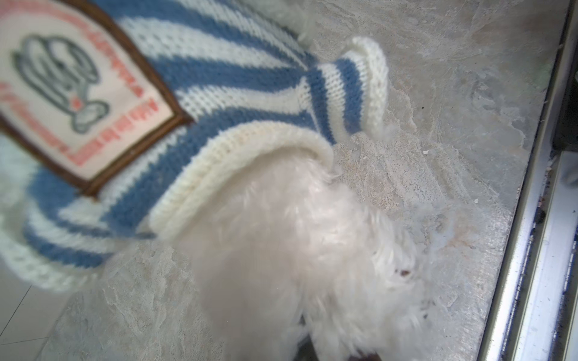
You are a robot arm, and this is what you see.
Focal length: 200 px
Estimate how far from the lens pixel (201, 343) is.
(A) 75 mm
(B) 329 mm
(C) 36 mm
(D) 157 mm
(B)
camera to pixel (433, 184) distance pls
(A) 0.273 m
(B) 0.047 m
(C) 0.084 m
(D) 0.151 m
(A)
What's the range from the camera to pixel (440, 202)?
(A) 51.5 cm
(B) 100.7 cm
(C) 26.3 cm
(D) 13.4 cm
(C)
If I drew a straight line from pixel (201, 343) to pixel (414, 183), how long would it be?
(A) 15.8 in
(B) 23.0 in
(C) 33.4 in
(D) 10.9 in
(A)
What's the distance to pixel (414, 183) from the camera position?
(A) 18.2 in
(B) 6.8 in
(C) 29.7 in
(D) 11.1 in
(D)
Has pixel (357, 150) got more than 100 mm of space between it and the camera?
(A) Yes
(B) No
(A)
